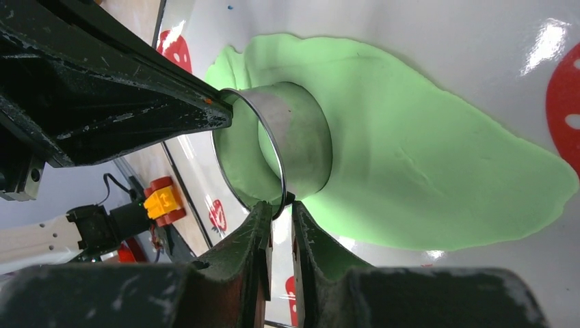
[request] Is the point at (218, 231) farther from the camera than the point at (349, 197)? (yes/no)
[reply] Yes.
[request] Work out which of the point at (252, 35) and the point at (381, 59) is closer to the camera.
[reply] The point at (381, 59).
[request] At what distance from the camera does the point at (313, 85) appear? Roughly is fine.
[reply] 146 millimeters.
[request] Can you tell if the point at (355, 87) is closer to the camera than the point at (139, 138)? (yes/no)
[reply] Yes.
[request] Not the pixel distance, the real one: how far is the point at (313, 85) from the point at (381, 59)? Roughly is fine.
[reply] 39 millimeters.
